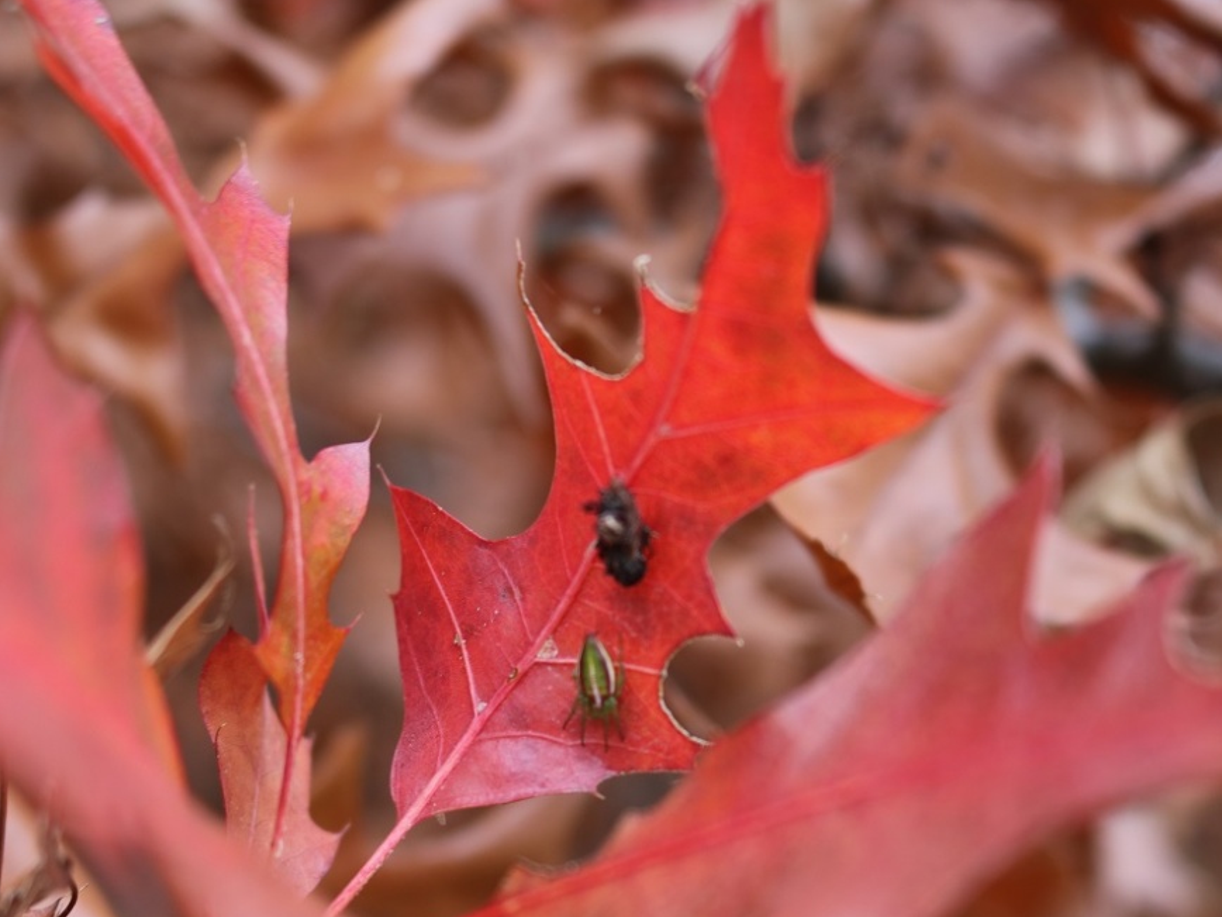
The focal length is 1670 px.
### How much distance separates the camera from the red oak leaf seen at x=680, y=486? Answer in centimeters. Digits only.
11.6

### Give me the direct distance from the orange-red leaf seen at x=259, y=769 to the black fly seen at x=621, y=533. Answer in centimeters. Digits only.
3.0

### Which is nearer in depth, the surface at x=896, y=841 or the black fly seen at x=621, y=533?
surface at x=896, y=841

### How far is the green insect seen at x=596, y=688 from where the picture was taken? Answer in centimeters. Digits only.
11.7

### Please tell me the depth of the orange-red leaf seen at x=259, y=769 as seen from the camera. Answer in centimeters. Digits only.
11.6

### Range to the surface at x=739, y=888? Answer in centimeters. Digits only.
9.4

### Tell which is farther away: the surface at x=615, y=695 or the surface at x=839, y=868.
surface at x=615, y=695

### Tell me how far it is between the green insect seen at x=596, y=688 and the red oak leaf seen at x=680, y=486. Answer in centimeters. Digits only.
1.5

